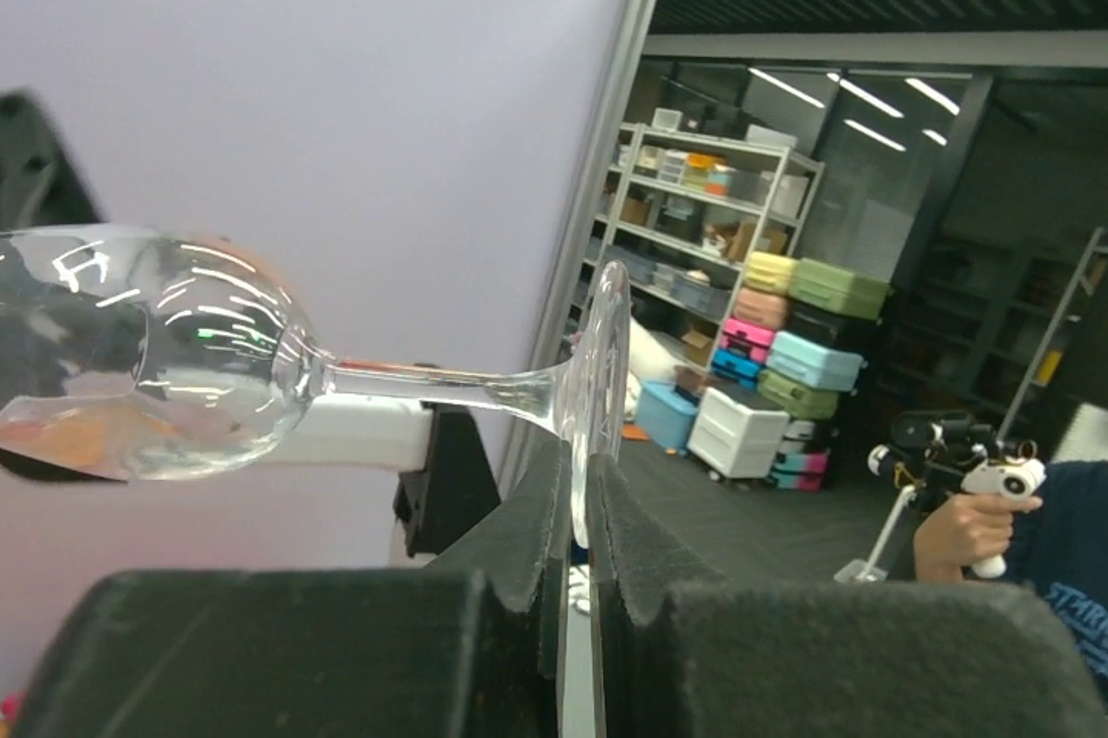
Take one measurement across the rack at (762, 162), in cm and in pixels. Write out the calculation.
Actual size ~ 118.6 cm
Opposite edges: (670, 305), (725, 139)
Size in pixels = sqrt((725 - 670)**2 + (305 - 139)**2) = 175 px
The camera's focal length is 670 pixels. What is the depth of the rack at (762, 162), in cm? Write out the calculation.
Distance = focal length * actual size / size in pixels = 670 * 118.6 / 175 = 454.1 cm
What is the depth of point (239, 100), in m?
0.599
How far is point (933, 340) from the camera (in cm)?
409.3
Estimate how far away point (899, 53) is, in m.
4.089
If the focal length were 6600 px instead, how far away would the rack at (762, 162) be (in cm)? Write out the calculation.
Distance = focal length * actual size / size in pixels = 6600 * 118.6 / 175 = 4472.9 cm
